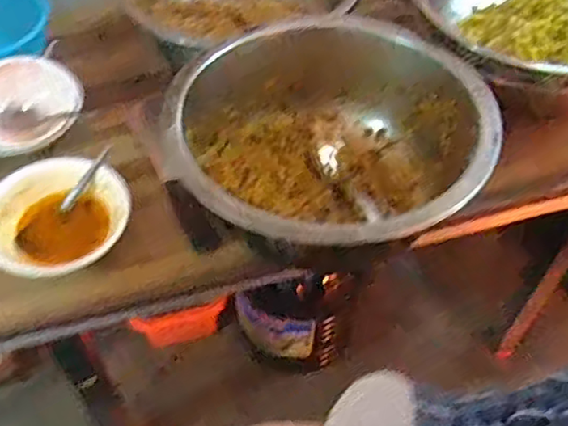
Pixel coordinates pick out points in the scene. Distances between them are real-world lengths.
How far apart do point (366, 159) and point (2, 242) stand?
47.0cm

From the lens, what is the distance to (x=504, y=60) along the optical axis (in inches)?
30.09

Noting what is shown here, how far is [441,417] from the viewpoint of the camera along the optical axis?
1.202 feet

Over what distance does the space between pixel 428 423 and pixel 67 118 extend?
2.099 ft

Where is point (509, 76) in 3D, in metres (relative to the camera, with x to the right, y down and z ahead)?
(0.270, -0.164, 0.773)

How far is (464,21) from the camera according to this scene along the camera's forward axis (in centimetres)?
96.1

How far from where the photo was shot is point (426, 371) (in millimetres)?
1452

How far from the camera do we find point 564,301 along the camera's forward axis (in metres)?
1.52

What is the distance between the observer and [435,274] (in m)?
1.40

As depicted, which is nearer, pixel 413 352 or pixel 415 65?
pixel 415 65

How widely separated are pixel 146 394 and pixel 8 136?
2.550 feet

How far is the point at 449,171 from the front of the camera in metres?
0.74

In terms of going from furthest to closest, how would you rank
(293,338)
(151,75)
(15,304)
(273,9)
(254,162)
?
(293,338) → (273,9) → (151,75) → (254,162) → (15,304)

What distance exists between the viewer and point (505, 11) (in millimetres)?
885

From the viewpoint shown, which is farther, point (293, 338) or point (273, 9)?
point (293, 338)

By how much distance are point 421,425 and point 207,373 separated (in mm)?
1127

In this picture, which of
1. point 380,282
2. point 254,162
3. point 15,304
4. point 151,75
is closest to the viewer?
point 15,304

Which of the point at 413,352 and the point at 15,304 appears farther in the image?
the point at 413,352

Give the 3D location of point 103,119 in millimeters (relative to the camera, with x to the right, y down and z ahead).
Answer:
(-260, -135, 887)

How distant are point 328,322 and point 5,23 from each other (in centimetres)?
84.0

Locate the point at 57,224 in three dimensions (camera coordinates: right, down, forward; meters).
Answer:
(-0.274, 0.014, 0.735)

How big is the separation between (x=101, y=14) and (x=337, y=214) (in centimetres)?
54.7

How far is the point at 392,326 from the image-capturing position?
1442 millimetres
